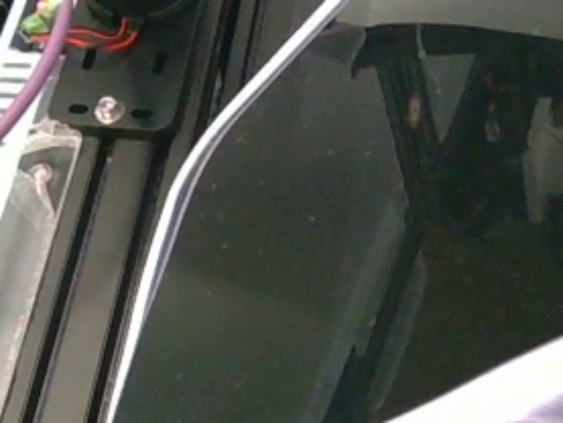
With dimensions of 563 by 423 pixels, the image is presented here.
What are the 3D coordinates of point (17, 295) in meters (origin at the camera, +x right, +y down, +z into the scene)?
(-0.129, 0.041, 0.374)

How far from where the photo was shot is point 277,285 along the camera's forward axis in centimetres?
8.9

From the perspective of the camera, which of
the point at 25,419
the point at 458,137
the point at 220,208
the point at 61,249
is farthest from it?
the point at 61,249

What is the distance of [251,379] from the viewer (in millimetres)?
82

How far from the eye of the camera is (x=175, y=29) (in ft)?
1.451

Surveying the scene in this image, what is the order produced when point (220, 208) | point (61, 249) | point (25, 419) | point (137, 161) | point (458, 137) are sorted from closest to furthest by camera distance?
point (458, 137), point (220, 208), point (25, 419), point (61, 249), point (137, 161)

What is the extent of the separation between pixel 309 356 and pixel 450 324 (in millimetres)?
16

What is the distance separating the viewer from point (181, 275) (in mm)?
107

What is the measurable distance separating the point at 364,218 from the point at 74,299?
311 mm

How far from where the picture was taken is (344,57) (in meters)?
0.107

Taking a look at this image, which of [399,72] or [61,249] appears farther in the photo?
[61,249]

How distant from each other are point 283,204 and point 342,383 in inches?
1.26

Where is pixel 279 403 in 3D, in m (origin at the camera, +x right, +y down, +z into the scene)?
(0.000, 0.018, 0.076)

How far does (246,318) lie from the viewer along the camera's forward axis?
0.089 meters

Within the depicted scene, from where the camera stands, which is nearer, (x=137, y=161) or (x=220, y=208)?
(x=220, y=208)

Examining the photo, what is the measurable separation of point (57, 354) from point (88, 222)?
74mm

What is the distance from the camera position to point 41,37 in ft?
1.471

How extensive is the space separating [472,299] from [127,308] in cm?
31.9

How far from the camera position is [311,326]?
3.15 inches

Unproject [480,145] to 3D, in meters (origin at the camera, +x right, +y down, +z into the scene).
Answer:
(0.018, -0.006, 0.079)

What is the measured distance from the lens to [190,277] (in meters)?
0.105

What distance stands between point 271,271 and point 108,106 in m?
0.340
